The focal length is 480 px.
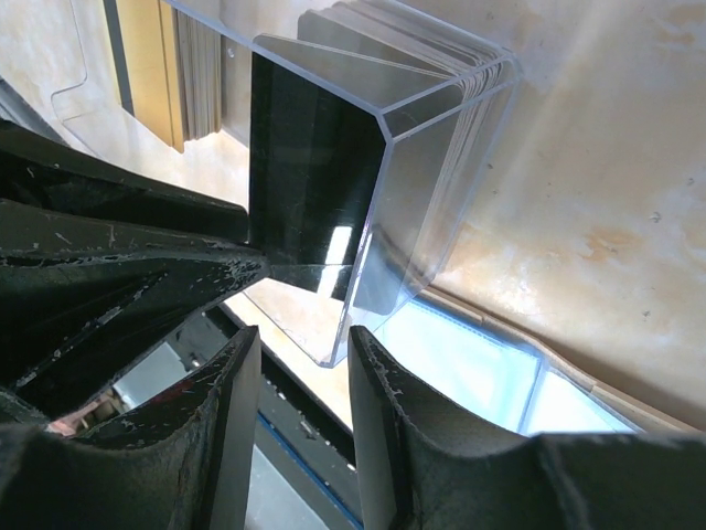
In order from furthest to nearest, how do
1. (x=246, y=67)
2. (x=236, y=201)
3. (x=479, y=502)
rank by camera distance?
(x=236, y=201) → (x=246, y=67) → (x=479, y=502)

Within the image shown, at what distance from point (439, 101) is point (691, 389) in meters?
0.114

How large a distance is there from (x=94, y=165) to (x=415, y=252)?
100 mm

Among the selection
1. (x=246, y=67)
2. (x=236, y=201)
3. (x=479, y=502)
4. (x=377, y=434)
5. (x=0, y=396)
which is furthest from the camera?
(x=236, y=201)

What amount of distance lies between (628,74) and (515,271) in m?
0.069

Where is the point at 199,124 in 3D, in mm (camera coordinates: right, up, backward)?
(-74, 67, -223)

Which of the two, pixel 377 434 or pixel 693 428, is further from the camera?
pixel 693 428

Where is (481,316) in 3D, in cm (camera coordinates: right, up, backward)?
(4.9, -2.0, -18.7)

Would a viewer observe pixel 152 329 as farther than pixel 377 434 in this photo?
Yes

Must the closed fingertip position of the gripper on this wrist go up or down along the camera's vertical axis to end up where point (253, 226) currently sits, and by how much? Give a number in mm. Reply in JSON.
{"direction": "up", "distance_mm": 35}

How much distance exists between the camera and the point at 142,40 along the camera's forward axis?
0.199 m

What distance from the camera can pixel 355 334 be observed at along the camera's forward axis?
0.134 meters

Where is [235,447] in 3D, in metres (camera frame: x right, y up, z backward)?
(-0.023, -0.036, -0.092)

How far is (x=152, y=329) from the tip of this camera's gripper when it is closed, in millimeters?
46

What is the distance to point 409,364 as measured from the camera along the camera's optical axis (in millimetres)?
233

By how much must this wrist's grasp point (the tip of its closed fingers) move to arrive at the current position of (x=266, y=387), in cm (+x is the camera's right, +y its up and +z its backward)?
(-5.3, -7.4, -22.1)

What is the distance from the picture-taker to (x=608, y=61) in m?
0.122

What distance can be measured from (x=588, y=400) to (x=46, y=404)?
0.548 feet

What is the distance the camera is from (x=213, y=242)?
0.440ft

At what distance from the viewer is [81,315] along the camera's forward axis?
12.1cm

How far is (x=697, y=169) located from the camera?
0.120 meters

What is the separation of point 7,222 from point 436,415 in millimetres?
94

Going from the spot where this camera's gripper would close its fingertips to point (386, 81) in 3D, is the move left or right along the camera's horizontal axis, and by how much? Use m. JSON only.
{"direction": "right", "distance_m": 0.023}

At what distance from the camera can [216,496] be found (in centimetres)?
7.5

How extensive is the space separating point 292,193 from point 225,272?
3.4cm

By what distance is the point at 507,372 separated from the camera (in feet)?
0.612

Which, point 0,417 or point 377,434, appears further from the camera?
point 0,417
